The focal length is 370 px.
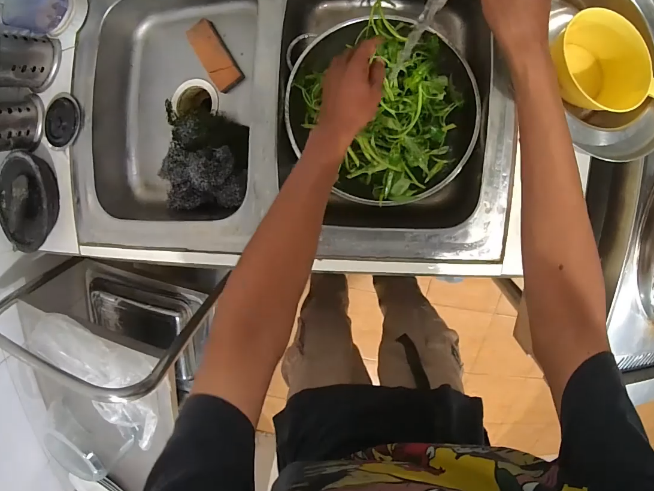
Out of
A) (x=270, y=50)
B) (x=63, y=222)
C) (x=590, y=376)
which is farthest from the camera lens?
(x=63, y=222)

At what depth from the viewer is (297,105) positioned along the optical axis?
557mm

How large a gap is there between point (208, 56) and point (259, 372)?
56.1cm

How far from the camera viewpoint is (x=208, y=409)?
0.222m

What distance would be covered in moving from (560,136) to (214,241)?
51.0cm

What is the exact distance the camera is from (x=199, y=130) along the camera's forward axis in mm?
614

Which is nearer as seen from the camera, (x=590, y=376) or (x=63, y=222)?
(x=590, y=376)

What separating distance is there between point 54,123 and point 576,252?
2.618ft

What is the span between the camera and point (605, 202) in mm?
494

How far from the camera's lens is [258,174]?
0.551 metres

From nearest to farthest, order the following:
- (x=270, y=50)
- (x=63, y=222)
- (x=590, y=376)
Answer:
(x=590, y=376), (x=270, y=50), (x=63, y=222)

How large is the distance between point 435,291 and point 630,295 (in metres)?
0.809

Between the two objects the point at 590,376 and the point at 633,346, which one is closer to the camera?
the point at 590,376

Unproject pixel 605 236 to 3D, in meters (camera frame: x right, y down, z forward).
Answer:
(0.470, -0.016, 0.495)

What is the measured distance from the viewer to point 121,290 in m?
0.859

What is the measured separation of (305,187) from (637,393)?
1945 millimetres

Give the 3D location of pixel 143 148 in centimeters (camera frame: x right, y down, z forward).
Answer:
(-37.9, -19.3, 66.4)

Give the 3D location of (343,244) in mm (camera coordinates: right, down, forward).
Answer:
(25, -1, 568)

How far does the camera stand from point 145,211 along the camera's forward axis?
64.6 cm

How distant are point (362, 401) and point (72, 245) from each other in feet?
2.006

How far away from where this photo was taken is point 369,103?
0.418 metres

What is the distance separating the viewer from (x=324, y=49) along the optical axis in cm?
53.9
